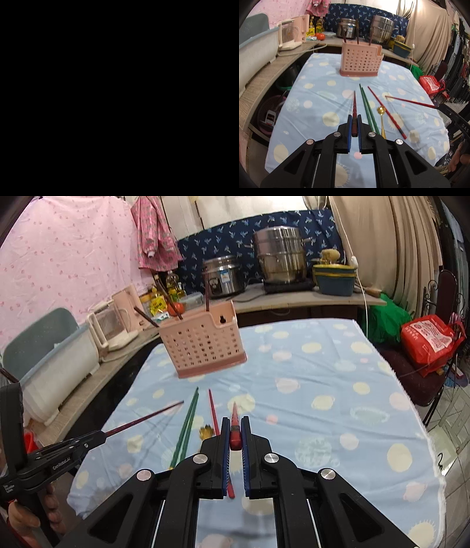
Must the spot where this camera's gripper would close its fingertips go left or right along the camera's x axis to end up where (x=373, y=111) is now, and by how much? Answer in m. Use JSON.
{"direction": "right", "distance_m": 0.057}

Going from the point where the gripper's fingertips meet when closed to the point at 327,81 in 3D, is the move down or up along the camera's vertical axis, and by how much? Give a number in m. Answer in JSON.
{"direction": "up", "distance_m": 0.083}

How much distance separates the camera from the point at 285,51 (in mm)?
401

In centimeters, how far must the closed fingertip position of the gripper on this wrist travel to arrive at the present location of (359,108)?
14.2

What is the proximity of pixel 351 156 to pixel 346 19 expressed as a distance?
3.639 ft

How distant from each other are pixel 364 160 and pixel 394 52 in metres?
0.995

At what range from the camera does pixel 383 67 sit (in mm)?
523

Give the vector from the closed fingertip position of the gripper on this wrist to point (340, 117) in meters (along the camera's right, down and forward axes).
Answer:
(-0.039, 0.031, 0.106)

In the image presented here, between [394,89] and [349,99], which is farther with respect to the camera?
[394,89]

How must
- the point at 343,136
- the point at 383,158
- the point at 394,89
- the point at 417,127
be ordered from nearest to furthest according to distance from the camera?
the point at 383,158 → the point at 343,136 → the point at 417,127 → the point at 394,89

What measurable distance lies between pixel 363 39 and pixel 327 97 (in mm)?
1114

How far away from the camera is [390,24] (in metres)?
0.677

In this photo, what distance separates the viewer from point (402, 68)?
599mm

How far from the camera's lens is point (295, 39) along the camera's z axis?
18.82 inches

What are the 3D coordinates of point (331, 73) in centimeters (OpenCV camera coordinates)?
(-10.6, -9.0, 38.2)

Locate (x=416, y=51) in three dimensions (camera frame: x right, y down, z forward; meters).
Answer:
(0.956, -0.654, 1.014)

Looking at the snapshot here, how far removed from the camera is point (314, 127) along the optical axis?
0.652 feet

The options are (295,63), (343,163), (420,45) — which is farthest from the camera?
(420,45)

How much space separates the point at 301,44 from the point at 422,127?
2.822ft

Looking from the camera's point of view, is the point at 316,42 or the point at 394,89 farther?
the point at 316,42

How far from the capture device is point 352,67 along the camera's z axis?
364mm

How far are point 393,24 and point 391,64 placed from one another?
0.569 m

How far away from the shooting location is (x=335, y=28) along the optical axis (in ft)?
3.370

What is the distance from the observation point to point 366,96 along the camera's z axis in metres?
0.311

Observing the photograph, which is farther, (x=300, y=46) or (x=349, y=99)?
(x=300, y=46)

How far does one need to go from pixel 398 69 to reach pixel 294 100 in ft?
2.046

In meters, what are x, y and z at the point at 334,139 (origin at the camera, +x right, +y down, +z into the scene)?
(-0.018, 0.039, 0.068)
